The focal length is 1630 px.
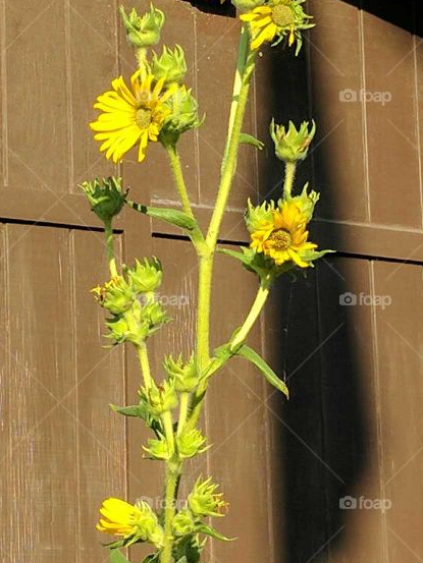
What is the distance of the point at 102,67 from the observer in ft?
15.5

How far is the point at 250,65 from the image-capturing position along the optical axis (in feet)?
7.46

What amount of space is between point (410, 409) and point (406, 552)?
0.45 metres

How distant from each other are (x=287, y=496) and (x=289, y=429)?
20cm

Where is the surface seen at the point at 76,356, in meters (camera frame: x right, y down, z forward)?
(-0.37, 0.21, 4.49)

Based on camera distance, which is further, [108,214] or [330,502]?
[330,502]

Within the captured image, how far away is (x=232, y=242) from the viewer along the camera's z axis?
487 centimetres

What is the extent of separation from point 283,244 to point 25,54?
8.31 ft

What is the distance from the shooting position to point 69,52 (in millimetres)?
4663

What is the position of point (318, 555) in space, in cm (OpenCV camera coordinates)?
(32, 81, 487)

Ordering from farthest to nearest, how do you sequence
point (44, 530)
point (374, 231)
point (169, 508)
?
point (374, 231) → point (44, 530) → point (169, 508)

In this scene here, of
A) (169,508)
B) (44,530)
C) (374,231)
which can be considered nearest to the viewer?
(169,508)

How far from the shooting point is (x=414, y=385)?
17.1 ft

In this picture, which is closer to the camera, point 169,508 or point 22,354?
point 169,508

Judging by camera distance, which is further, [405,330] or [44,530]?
[405,330]

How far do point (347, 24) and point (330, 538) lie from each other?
1.66 metres

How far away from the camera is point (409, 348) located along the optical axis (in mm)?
5222

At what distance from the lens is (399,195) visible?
5318mm

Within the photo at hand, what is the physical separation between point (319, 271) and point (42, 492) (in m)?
1.23

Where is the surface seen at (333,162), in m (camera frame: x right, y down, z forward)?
(0.39, -0.38, 5.20)

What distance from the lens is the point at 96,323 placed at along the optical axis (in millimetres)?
4553

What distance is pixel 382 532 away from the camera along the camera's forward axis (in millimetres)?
5028

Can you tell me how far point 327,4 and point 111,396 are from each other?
1.59 meters
